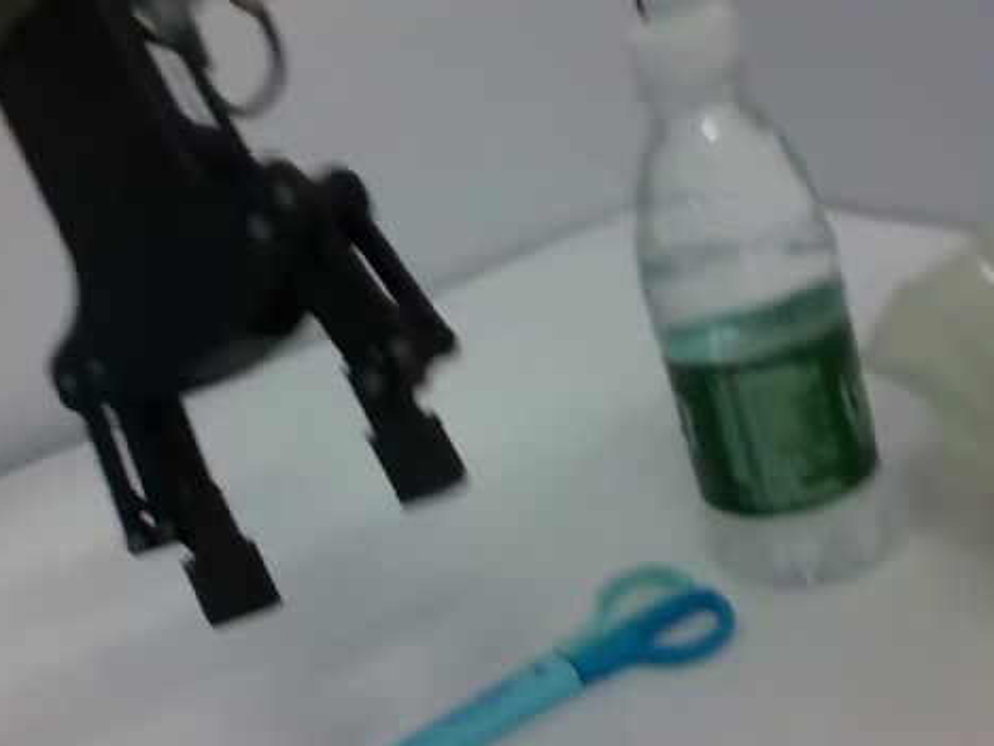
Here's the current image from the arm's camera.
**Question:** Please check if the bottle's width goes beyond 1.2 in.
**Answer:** yes

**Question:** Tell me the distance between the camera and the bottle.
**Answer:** 14.8 in

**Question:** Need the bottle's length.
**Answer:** 7.1 in

